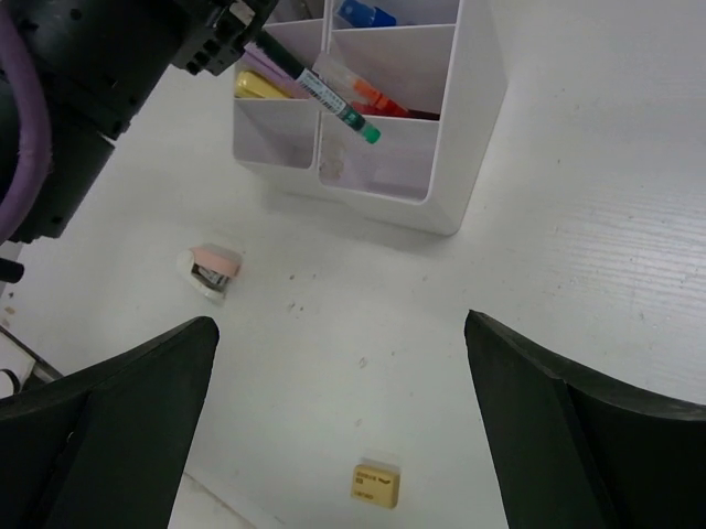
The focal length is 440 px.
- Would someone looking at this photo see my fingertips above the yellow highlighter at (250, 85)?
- No.
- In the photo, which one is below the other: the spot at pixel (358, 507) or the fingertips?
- In the photo, the spot at pixel (358, 507) is below the fingertips.
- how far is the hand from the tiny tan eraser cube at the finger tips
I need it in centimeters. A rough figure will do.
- It measures 21 centimetres.
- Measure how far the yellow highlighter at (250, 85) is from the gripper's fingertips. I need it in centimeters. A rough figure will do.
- About 28 centimetres straight-line.
